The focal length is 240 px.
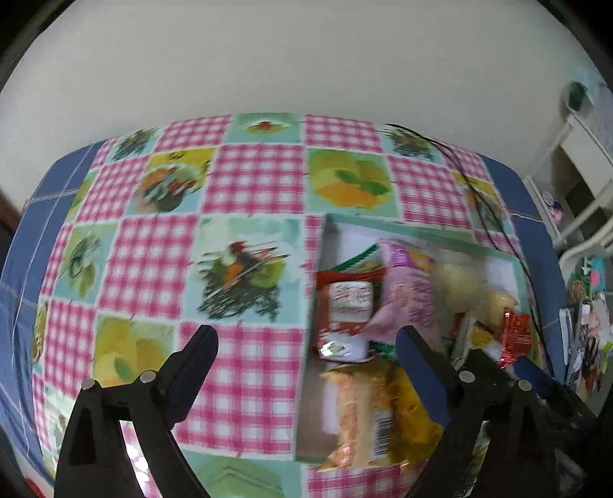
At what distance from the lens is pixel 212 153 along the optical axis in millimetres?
292

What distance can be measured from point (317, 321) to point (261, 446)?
12.9 cm

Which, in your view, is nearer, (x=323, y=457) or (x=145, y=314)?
(x=323, y=457)

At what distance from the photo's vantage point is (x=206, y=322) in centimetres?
20.7

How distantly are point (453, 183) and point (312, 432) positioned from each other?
392mm

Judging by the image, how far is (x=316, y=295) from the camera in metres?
0.191

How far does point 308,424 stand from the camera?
0.566ft

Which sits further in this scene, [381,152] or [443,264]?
[381,152]

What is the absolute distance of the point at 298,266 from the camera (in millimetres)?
239

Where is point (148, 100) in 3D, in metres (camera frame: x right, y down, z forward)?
(-0.288, -0.300, 0.281)

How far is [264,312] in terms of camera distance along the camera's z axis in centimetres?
21.6

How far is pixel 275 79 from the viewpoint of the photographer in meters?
0.293

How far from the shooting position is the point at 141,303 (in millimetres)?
206

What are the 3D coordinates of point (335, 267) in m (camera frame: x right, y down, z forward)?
(0.029, 0.004, 0.225)

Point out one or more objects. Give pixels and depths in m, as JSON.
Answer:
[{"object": "checked tablecloth", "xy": [249, 180], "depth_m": 0.275}]

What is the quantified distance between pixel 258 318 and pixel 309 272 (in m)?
0.068

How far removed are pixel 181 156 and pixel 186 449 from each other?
0.368 metres
